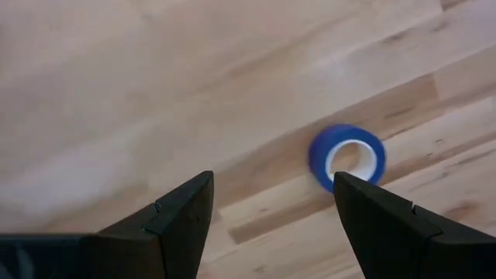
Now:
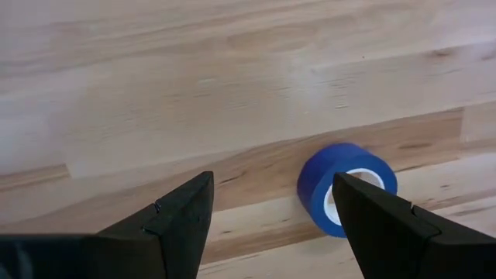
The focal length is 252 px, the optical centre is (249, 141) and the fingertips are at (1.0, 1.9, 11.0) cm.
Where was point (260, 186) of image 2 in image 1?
[280, 170]
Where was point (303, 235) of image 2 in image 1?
[324, 204]
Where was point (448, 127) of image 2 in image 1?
[424, 90]
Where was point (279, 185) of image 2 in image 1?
[294, 167]
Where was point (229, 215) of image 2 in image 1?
[262, 197]
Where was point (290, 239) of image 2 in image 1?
[314, 208]
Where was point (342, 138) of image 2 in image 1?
[333, 121]
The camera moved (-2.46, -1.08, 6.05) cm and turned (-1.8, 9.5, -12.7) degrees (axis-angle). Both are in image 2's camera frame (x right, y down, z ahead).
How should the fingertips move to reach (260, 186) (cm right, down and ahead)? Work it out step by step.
In image 1: (280, 170)
Lens distortion: small
Without the rotation = (280, 170) rotated by (1.8, -9.5, 12.7) degrees = (232, 163)
Parallax in x = 232 − 260 = -28 px
Pixels from centre = 232 − 249 = -17 px
Depth = (focal length × move right − pixels from centre × move ahead) ÷ parallax = (252 × (-2.46) − (-17) × 6.05) ÷ (-28) = (-619.92 − (-102.85)) ÷ (-28) = -517.07 ÷ (-28) = 18.5 cm
Right of the camera = (x − centre x) × depth ÷ focal length = (260 − 249) × 18.5 ÷ 252 = 0.8 cm
Down from the camera = (y − centre y) × depth ÷ focal length = (186 − 141) × 18.5 ÷ 252 = 3.3 cm
From the fingertips = (right, down, depth) − fingertips = (0.8, 3.3, 18.5) − (1.0, 1.9, 11.0) = (-0.2, 1.4, 7.5) cm
Between the fingers? no
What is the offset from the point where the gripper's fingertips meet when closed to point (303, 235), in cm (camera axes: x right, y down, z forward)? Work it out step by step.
In image 1: (324, 204)
Lens distortion: small
Without the rotation = (324, 204) rotated by (1.8, -9.5, 12.7) degrees = (266, 204)
Parallax in x = 266 − 303 = -37 px
Pixels from centre = 266 − 249 = 17 px
Depth = (focal length × move right − pixels from centre × move ahead) ÷ parallax = (252 × (-2.46) − 17 × 6.05) ÷ (-37) = (-619.92 − 102.85) ÷ (-37) = -722.77 ÷ (-37) = 19.5 cm
Right of the camera = (x − centre x) × depth ÷ focal length = (303 − 249) × 19.5 ÷ 252 = 4.2 cm
Down from the camera = (y − centre y) × depth ÷ focal length = (235 − 141) × 19.5 ÷ 252 = 7.3 cm
From the fingertips = (right, down, depth) − fingertips = (4.2, 7.3, 19.5) − (1.0, 1.9, 11.0) = (3.2, 5.4, 8.5) cm
Between the fingers? no
